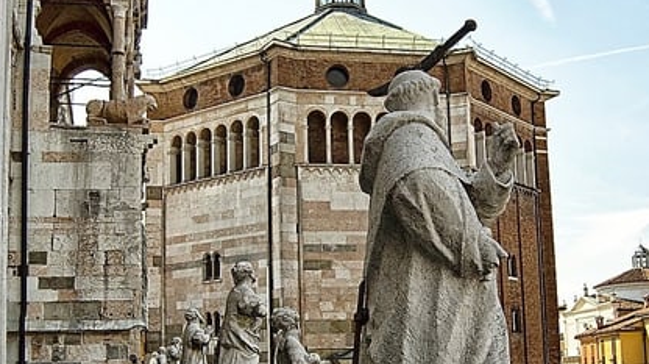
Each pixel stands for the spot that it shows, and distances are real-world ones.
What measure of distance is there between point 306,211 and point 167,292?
542 centimetres

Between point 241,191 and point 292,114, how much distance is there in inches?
107

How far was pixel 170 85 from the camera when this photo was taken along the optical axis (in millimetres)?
33519

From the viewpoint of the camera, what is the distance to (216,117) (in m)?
32.1

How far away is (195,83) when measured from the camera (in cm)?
3292

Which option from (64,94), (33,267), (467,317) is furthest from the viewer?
(64,94)

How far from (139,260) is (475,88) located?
19.4 m

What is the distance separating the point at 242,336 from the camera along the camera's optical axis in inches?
388

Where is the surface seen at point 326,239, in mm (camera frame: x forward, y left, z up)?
(29271, -67, -1613)

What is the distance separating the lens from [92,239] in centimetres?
1413

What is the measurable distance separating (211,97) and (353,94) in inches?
182

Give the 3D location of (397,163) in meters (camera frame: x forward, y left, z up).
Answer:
(3.74, -0.26, 0.07)

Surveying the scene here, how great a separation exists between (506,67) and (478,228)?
3139 centimetres

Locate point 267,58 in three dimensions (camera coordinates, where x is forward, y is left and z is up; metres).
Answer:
(30.90, 1.67, 3.62)

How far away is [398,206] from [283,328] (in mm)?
4449

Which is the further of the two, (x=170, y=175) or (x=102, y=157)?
(x=170, y=175)

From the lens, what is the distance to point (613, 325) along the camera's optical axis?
217 feet

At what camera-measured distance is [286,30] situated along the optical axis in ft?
120

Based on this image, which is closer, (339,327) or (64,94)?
(64,94)

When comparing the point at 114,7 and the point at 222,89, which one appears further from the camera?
the point at 222,89

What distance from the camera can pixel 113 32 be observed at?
624 inches

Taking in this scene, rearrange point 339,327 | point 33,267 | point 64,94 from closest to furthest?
point 33,267 < point 64,94 < point 339,327

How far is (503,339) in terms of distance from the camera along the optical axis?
3.61m
